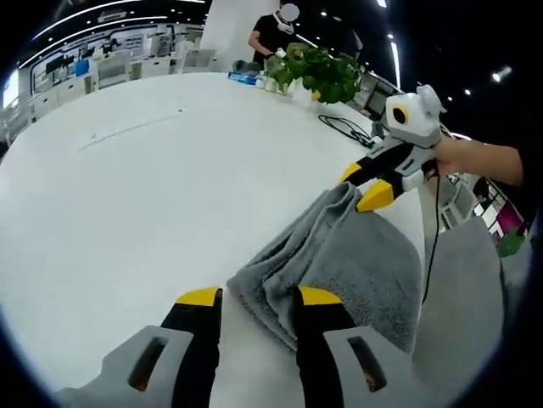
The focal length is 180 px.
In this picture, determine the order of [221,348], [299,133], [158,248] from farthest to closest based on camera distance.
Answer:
[299,133] → [158,248] → [221,348]

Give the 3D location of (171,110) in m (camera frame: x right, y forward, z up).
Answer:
(-0.216, 0.327, 0.221)

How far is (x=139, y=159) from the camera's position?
200mm

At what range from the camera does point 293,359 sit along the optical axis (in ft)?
0.340

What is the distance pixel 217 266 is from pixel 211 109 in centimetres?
37.6

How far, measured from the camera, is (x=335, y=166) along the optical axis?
343 mm

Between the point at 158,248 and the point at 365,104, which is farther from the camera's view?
the point at 365,104

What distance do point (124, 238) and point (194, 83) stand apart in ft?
2.188

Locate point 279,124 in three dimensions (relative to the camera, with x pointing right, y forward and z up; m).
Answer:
(0.033, 0.408, 0.202)

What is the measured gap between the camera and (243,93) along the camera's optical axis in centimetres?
55.5

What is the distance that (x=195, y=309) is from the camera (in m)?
0.073

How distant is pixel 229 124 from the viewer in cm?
33.3

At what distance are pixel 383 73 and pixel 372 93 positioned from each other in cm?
96.8

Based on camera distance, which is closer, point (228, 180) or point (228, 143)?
point (228, 180)

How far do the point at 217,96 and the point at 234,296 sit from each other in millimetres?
537

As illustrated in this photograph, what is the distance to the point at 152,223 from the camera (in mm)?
149

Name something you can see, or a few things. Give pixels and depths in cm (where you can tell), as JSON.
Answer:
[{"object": "person", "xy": [273, 34]}, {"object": "white table", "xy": [153, 170], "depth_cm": 19.4}, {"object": "leafy green plant", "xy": [321, 72], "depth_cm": 50.1}, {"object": "black cable", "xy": [348, 127]}]

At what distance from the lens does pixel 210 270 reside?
14.0 centimetres
